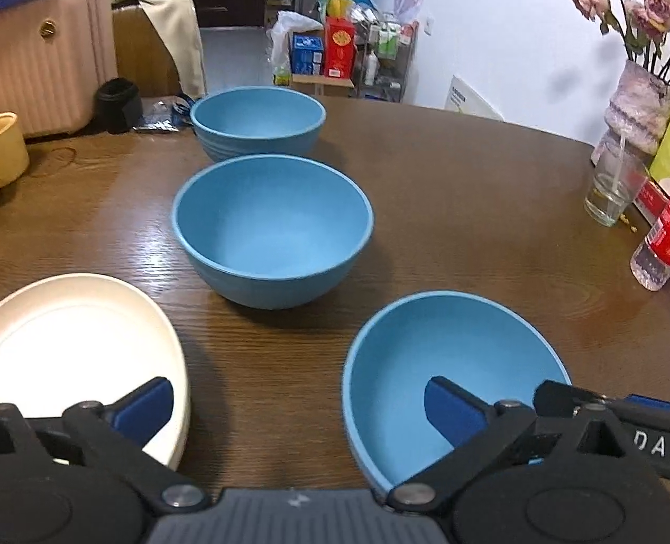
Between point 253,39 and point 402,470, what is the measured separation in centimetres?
431.4

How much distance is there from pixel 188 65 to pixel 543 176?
0.685m

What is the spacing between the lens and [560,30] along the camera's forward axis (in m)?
0.806

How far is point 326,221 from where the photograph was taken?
1.138 ft

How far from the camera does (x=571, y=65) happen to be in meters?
0.799

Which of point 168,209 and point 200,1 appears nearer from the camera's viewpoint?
point 168,209

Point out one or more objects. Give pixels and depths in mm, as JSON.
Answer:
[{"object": "cream plates", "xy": [59, 354], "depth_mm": 236}, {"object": "wooden table", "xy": [461, 206], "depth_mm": 457}]

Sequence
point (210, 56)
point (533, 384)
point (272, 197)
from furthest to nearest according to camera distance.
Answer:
1. point (210, 56)
2. point (272, 197)
3. point (533, 384)

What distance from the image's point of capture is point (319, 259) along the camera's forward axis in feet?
1.131

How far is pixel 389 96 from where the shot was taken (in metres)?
2.059

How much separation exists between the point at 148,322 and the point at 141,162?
288 mm

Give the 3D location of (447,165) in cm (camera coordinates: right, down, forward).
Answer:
(15.8, -14.8, 52.4)

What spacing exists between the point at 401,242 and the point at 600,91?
78.1cm

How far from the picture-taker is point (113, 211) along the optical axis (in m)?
0.372

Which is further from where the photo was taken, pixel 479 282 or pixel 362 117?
pixel 362 117

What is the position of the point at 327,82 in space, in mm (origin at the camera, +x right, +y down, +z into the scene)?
(-22, -927, 1773)

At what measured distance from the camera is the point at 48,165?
42.3cm

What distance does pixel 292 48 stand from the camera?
1.764 meters
